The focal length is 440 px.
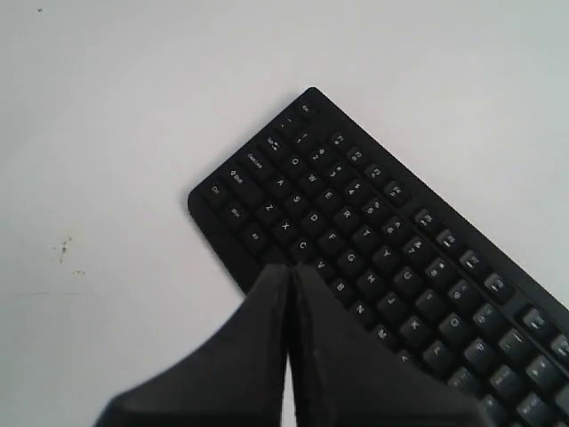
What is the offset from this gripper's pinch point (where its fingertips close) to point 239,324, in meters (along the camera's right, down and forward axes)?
(-0.010, -0.010, -0.037)

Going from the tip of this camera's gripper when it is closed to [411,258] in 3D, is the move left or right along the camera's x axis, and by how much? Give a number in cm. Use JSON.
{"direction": "right", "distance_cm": 8.3}

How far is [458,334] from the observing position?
10.78 inches

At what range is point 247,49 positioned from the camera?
0.394 m

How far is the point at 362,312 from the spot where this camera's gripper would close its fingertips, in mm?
176

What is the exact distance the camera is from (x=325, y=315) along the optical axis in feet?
0.281

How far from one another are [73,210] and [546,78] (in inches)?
15.69

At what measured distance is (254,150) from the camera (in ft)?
1.114

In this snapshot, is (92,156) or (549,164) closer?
(549,164)

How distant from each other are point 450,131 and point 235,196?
6.94 inches

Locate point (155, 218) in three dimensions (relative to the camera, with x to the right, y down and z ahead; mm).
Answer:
(-103, 18, 351)

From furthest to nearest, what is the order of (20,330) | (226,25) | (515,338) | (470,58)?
1. (226,25)
2. (470,58)
3. (20,330)
4. (515,338)

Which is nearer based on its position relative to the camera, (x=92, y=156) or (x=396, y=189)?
(x=396, y=189)

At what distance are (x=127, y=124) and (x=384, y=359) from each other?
0.362m

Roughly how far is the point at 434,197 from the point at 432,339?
3.67 inches

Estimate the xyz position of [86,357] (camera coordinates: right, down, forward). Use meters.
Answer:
(-0.143, 0.117, 0.322)

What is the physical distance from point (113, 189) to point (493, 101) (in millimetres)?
317

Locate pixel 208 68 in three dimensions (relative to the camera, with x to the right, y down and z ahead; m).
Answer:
(-0.067, -0.114, 0.394)

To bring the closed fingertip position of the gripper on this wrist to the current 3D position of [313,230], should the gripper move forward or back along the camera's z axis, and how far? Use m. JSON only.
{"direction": "forward", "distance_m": 0.189}

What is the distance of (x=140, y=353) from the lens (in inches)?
12.48

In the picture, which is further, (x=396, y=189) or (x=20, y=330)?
(x=20, y=330)

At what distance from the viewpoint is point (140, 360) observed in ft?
1.034

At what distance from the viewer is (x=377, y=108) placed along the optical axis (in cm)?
35.7

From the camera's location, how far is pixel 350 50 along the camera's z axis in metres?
0.380

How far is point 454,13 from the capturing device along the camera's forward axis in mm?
384

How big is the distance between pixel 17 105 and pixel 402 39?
355mm

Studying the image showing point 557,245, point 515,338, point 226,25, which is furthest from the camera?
point 226,25
